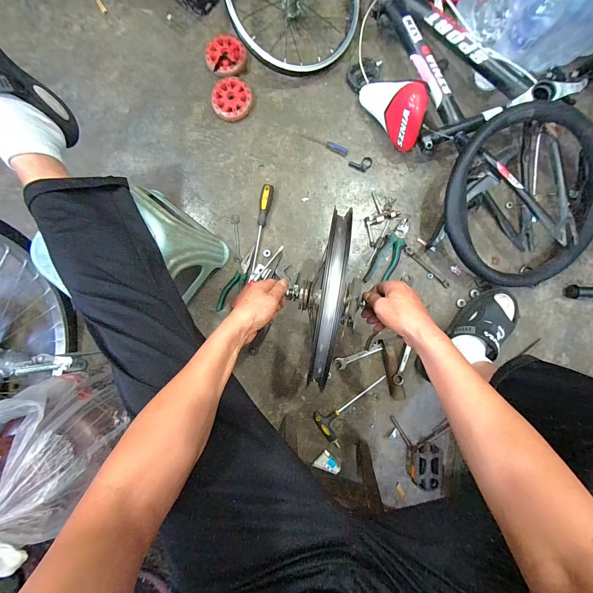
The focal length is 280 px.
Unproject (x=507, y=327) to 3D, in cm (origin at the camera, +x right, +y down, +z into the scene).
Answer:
(48.4, 7.1, 64.1)

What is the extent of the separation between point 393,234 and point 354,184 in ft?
0.523

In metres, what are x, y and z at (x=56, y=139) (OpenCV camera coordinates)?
(-0.429, -0.281, 0.500)

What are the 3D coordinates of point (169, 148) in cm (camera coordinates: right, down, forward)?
(-32.9, -38.4, 72.6)

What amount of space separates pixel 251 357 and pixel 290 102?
2.148 ft

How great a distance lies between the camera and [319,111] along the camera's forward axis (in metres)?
0.708

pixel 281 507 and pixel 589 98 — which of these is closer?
pixel 281 507

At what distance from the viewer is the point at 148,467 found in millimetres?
293

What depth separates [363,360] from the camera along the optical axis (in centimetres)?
70.4

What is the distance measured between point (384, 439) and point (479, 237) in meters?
0.566

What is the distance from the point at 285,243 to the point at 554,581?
65.1 centimetres

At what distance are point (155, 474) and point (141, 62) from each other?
930 millimetres

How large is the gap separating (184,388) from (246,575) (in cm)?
23.4

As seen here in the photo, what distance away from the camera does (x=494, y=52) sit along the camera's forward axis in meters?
0.598

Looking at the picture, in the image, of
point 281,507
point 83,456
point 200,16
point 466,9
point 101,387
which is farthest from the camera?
point 200,16

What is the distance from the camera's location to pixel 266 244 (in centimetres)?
71.1

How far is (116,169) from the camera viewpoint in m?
0.721

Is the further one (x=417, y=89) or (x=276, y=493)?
(x=417, y=89)

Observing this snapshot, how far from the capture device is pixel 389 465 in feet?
2.335

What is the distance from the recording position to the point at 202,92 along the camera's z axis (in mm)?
713

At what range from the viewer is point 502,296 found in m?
0.652

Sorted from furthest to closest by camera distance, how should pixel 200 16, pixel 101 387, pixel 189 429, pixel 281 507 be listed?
pixel 200 16 > pixel 101 387 > pixel 281 507 > pixel 189 429

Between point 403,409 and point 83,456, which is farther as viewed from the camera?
point 403,409
